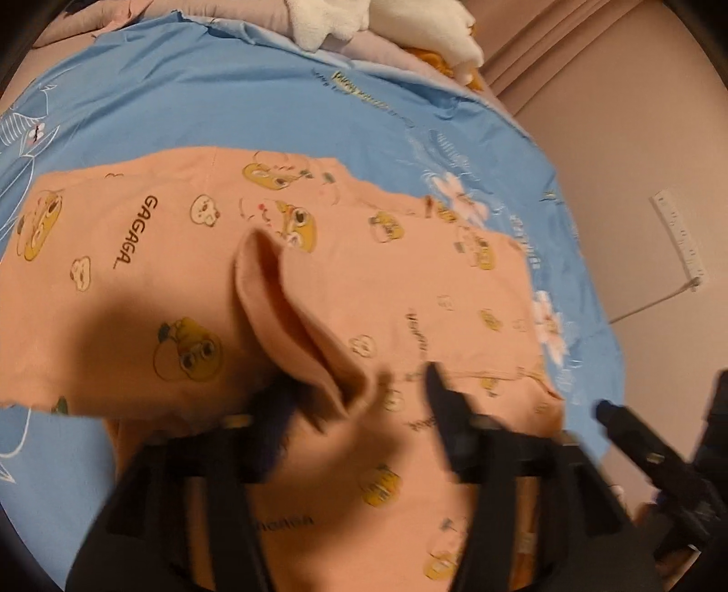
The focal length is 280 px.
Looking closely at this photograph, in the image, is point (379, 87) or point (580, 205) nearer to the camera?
point (379, 87)

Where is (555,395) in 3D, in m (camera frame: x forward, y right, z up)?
(0.222, 0.193, -0.099)

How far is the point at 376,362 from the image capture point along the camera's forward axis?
150 millimetres

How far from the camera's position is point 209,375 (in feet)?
0.291

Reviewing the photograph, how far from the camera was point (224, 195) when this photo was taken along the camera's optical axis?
0.144 metres

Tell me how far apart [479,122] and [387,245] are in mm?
502

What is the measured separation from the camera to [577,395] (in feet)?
0.948

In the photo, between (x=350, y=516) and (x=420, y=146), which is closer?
(x=350, y=516)

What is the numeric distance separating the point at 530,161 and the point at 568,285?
0.354m

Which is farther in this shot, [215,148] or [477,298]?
[477,298]

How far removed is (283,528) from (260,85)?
351 millimetres

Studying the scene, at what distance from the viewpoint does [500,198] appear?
39.6cm

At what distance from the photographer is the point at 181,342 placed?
0.085 m

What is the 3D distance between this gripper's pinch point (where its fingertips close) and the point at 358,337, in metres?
0.025

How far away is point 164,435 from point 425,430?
13.4 cm

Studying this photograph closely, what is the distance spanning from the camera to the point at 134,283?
8.0cm

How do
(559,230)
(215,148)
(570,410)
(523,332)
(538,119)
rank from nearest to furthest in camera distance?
(215,148) < (523,332) < (570,410) < (559,230) < (538,119)

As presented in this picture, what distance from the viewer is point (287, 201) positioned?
167 mm

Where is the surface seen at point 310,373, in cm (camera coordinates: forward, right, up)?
(9.9, -2.0, -2.8)

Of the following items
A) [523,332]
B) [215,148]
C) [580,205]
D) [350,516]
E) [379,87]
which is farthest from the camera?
[580,205]

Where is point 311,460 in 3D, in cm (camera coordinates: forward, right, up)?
(11.0, -2.4, -7.3)

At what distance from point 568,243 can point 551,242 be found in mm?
141

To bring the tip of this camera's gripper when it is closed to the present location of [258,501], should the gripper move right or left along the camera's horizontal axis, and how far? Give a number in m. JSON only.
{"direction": "left", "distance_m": 0.045}

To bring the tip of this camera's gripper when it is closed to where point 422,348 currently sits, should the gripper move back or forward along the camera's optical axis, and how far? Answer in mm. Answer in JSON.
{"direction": "forward", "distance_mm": 40}

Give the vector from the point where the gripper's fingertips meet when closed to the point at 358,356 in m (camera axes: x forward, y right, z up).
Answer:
(0.016, -0.003, 0.004)

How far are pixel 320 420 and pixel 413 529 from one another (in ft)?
0.279

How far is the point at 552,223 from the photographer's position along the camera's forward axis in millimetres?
530
